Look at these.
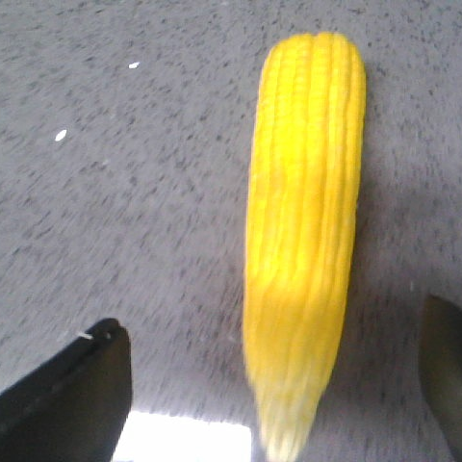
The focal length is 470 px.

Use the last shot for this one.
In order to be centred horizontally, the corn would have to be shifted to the left.
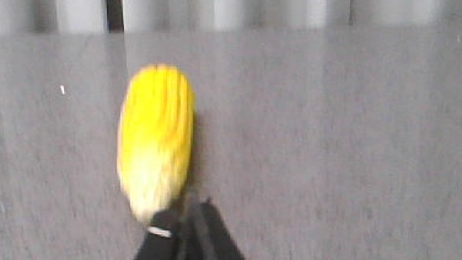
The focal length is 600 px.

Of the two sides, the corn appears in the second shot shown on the left.
